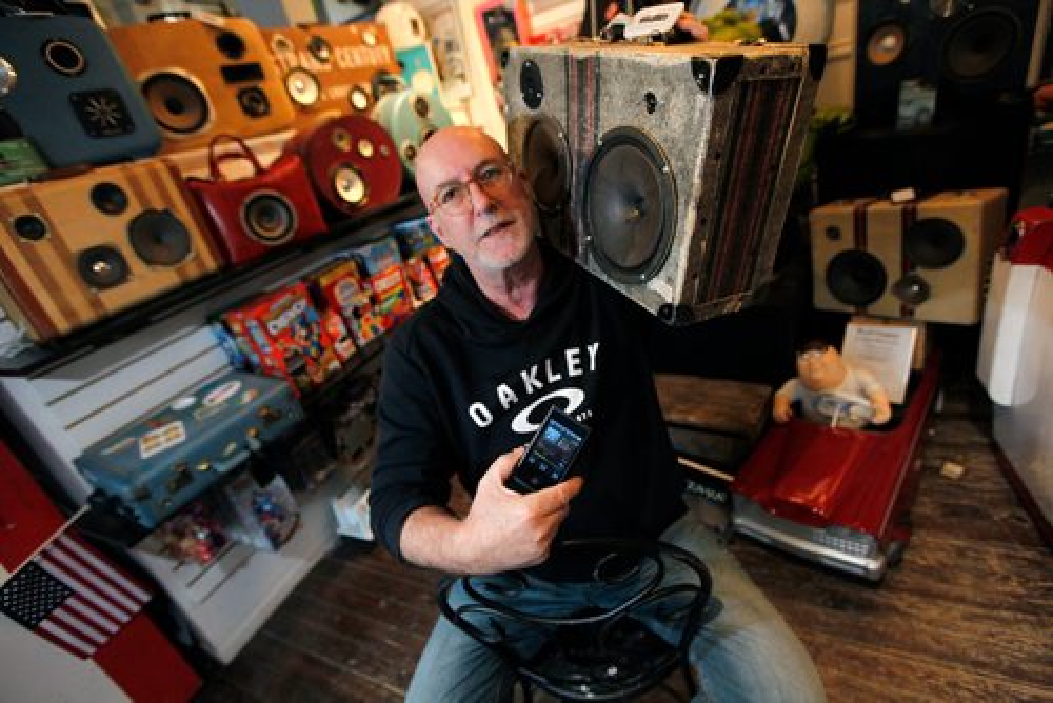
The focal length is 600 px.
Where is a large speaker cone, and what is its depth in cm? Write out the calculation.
Pixel: (630, 205)
Opposite edges: (626, 127), (632, 280)
Size in pixels = sqrt((632 - 626)^2 + (280 - 127)^2) = 153 px
Actual size ≈ 20.4 cm
Distance = focal length * actual size / size in pixels = 600 * 20.4 / 153 = 80.0 cm
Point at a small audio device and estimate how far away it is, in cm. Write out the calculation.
Pixel: (550, 453)
Opposite edges: (521, 491), (573, 419)
Size in pixels = sqrt((573 - 521)^2 + (491 - 419)^2) = 89 px
Actual size ≈ 10.5 cm
Distance = focal length * actual size / size in pixels = 600 * 10.5 / 89 = 70.8 cm
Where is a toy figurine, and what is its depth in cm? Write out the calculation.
Pixel: (830, 390)
Opposite edges: (786, 382), (889, 407)
Size in pixels = sqrt((889 - 786)^2 + (407 - 382)^2) = 106 px
Actual size ≈ 27.8 cm
Distance = focal length * actual size / size in pixels = 600 * 27.8 / 106 = 157.4 cm
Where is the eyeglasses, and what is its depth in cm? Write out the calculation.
Pixel: (464, 194)
Opposite edges: (432, 209), (512, 171)
Size in pixels = sqrt((512 - 432)^2 + (209 - 171)^2) = 89 px
Actual size ≈ 14.1 cm
Distance = focal length * actual size / size in pixels = 600 * 14.1 / 89 = 95.1 cm
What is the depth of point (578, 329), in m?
1.024
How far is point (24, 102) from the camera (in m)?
1.170
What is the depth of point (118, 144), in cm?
131.3
